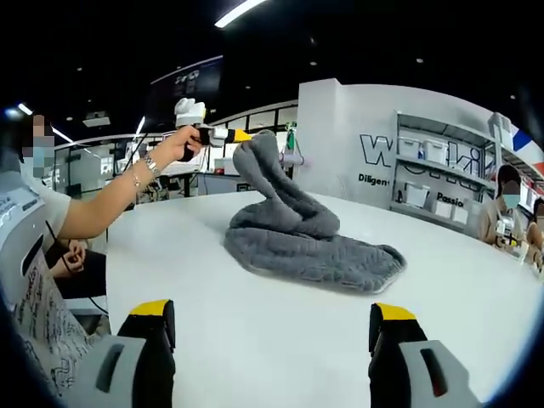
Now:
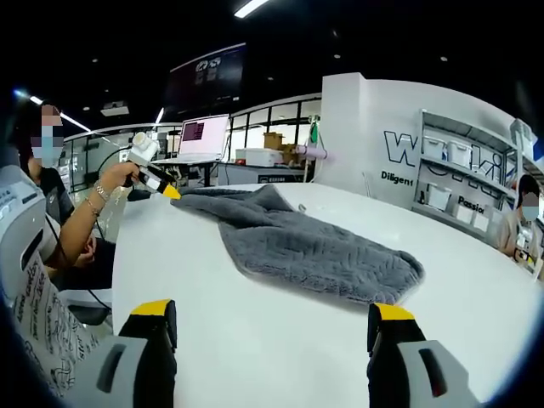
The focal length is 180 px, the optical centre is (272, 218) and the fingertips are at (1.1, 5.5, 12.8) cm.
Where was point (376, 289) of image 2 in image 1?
[365, 276]
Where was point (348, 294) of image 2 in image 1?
[341, 280]
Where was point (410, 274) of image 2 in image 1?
[393, 263]
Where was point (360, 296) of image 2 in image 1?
[352, 281]
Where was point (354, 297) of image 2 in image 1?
[346, 283]
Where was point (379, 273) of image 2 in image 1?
[366, 263]
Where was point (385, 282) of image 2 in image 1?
[372, 271]
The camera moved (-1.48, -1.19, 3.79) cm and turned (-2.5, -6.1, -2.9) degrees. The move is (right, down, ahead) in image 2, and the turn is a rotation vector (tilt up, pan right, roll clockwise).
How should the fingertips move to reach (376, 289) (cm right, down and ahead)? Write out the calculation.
In image 1: (365, 276)
Lens distortion: too large to triangulate
Depth by eye ≈ 20.1 cm
Right of the camera ≈ 14.3 cm
Down from the camera ≈ 9.7 cm
Offset = (right, down, depth) - fingertips = (14.3, 9.7, 20.1) - (1.1, 5.5, 12.8) = (13.2, 4.2, 7.3) cm
Would closing now pinch that exact spot? no
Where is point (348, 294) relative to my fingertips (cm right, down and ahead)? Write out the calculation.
In image 1: (341, 280)
Lens distortion: too large to triangulate
Depth by eye ≈ 19.5 cm
Right of the camera ≈ 9.4 cm
Down from the camera ≈ 9.5 cm
Offset = (right, down, depth) - fingertips = (9.4, 9.5, 19.5) - (1.1, 5.5, 12.8) = (8.3, 4.0, 6.7) cm
Would closing now pinch that exact spot? no
